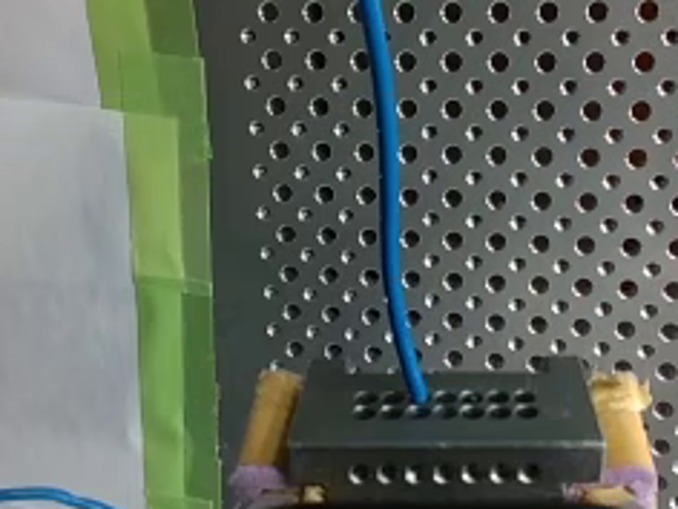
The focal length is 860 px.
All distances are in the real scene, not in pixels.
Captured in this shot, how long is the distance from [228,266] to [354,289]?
6.3 cm

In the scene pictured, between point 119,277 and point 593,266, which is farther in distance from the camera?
point 119,277

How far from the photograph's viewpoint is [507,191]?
0.381m

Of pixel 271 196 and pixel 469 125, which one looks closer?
pixel 469 125

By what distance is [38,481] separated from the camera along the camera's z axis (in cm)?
51.2

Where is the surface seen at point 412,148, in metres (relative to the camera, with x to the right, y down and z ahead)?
(0.033, -0.048, 0.390)

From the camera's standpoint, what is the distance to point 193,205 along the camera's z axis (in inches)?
16.66

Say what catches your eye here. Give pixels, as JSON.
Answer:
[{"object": "connector", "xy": [446, 432]}]

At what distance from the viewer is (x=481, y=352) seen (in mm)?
409

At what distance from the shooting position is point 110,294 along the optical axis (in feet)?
1.489

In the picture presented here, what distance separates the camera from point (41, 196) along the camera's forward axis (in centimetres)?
44.8

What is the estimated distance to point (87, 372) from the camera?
0.475 m

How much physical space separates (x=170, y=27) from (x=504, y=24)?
0.147 m

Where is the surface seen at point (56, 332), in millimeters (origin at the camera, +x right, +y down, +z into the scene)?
(-147, 41, 474)

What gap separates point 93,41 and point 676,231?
0.275m

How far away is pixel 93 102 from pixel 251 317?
0.124 m

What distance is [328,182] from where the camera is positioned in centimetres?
40.1

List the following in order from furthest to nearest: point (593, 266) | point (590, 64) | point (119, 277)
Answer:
point (119, 277), point (593, 266), point (590, 64)
